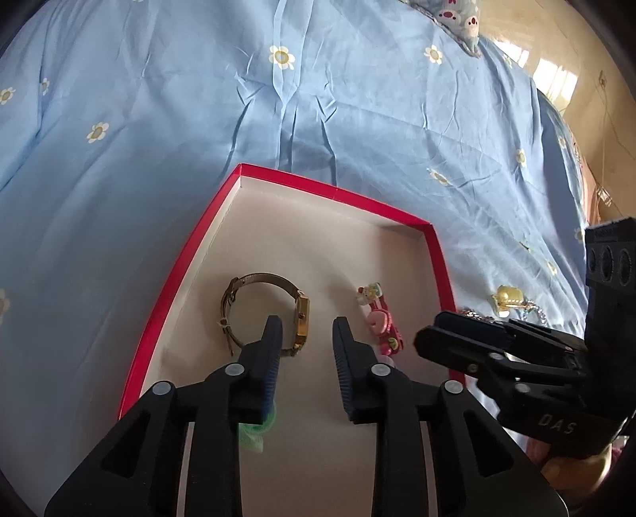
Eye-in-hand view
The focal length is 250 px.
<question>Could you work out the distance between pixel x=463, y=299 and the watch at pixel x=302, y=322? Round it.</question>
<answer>Around 18 cm.</answer>
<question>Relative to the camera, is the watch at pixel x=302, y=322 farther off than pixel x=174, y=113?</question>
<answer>No.</answer>
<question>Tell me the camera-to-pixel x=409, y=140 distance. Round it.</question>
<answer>Around 37 cm.</answer>
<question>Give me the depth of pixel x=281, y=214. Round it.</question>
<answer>Around 22 cm.</answer>
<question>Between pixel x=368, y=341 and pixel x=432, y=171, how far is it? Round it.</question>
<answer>Around 33 cm.</answer>
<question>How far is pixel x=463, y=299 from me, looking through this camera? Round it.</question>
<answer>Around 22 cm.</answer>
